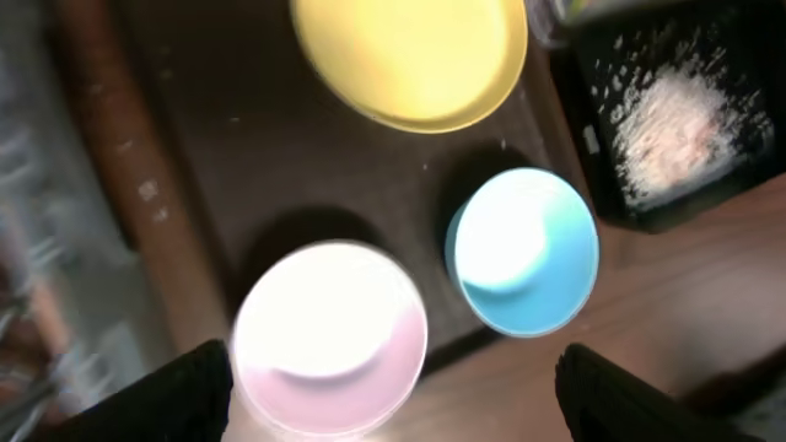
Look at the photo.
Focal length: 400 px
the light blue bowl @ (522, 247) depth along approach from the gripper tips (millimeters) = 222
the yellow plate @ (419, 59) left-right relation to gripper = right
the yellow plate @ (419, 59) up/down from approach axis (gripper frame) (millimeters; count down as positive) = -49
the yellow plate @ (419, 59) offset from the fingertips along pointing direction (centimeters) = 26.9
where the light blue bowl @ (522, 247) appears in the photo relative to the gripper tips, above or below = above
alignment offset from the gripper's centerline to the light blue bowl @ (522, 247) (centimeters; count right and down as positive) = [10.7, 9.5]
